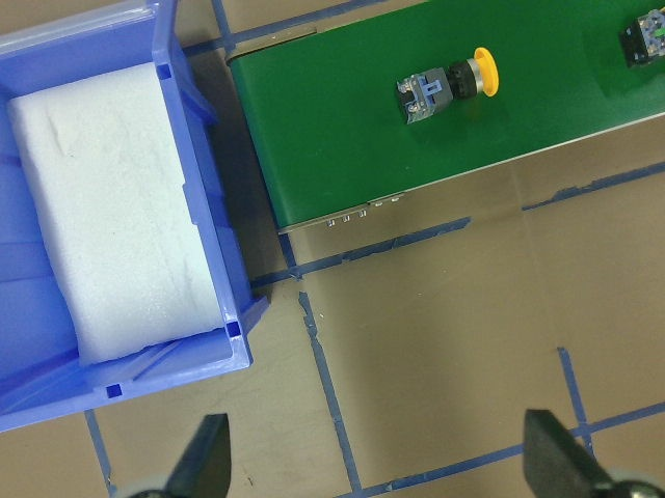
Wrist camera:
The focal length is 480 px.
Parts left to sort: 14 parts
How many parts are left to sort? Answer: 14 parts
need distance the surface at (504,238) to the surface at (456,431)
(in meters) Round it. Just the number. Answer: 0.20
Please report the distance between the lens and the yellow button at (449,83). (in meters) Round it. Just the number. Answer: 0.41
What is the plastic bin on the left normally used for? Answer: It is normally used for storing or carrying parts and other small items.
The surface at (570,460) — depth? (in meters) Round it. Just the number. Answer: 0.12
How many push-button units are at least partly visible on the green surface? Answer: Two
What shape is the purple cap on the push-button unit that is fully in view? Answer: The cap is yellow, not purple, and it's round.
